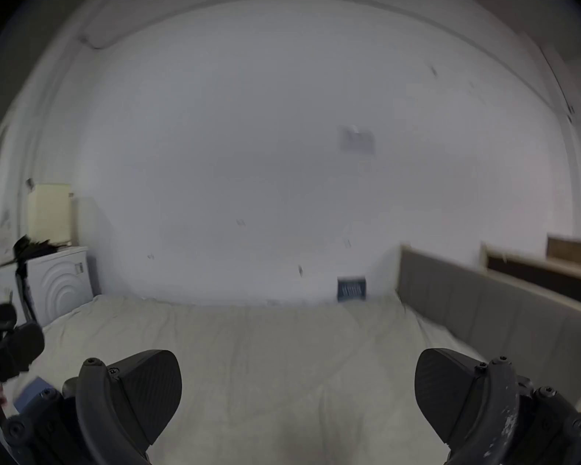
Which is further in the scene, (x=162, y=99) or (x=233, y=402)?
(x=162, y=99)

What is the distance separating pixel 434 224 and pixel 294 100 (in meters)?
1.19

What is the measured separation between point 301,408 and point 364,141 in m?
1.32

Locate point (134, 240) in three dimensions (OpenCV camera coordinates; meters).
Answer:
(-1.074, 0.031, 1.181)

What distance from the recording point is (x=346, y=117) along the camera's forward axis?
1.14 meters

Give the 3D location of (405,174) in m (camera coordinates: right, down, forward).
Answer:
(0.715, -0.378, 1.155)

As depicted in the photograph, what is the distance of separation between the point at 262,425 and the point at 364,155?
1317mm

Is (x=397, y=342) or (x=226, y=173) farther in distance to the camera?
(x=226, y=173)

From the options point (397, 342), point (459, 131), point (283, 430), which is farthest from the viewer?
point (459, 131)

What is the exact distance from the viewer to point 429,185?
1156mm

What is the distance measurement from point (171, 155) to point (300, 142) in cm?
81.8

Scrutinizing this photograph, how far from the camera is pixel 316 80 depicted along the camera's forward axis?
1.13 meters

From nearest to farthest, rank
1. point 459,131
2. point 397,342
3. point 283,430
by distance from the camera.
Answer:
point 283,430 → point 397,342 → point 459,131

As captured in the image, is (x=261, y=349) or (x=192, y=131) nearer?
(x=261, y=349)

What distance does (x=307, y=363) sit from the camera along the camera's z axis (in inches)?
22.83

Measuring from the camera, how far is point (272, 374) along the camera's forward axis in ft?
1.73

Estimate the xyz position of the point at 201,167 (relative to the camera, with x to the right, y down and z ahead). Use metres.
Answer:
(-0.534, -0.395, 1.160)

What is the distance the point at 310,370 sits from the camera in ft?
1.78

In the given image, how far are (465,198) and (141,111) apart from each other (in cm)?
245.9

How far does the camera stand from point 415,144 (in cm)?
114.3

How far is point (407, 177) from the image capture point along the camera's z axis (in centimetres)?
115.6

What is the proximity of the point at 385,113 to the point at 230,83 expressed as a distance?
3.368ft

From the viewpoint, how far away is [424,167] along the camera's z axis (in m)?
1.15
